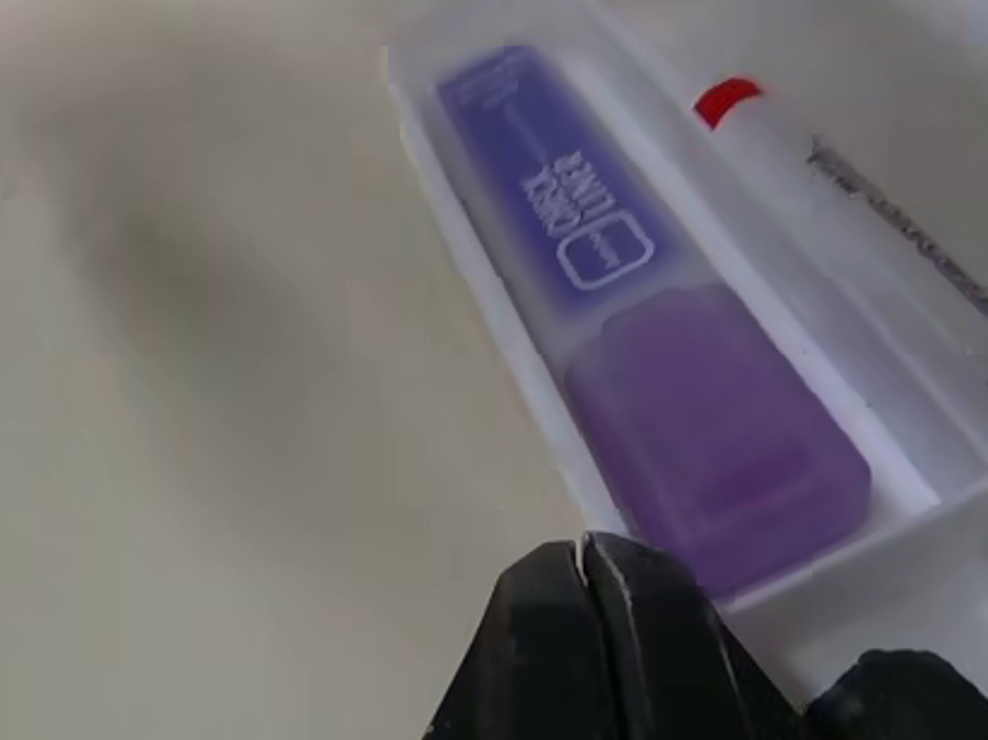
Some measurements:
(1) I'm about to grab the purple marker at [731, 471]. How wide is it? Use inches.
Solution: Measured across, the purple marker at [731, 471] comes to 1.0 in.
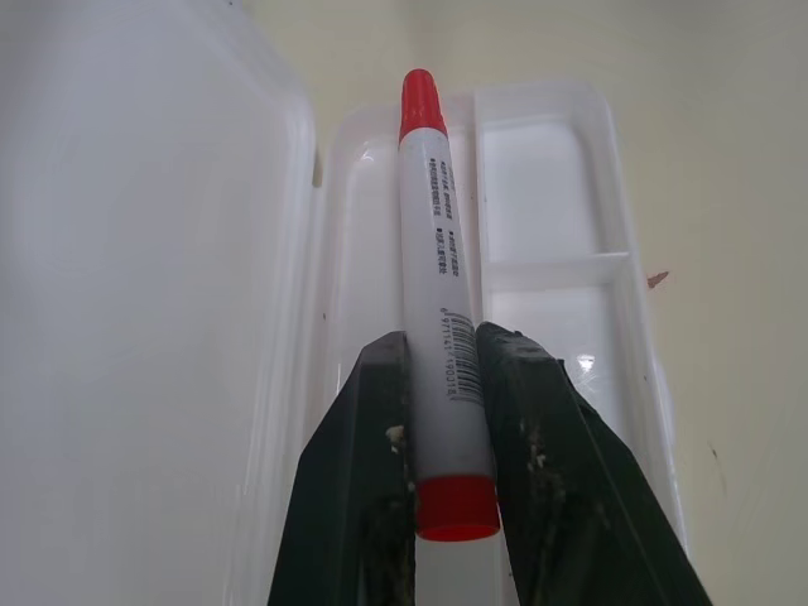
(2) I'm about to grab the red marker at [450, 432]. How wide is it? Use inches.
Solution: Measured across, the red marker at [450, 432] comes to 0.5 in.
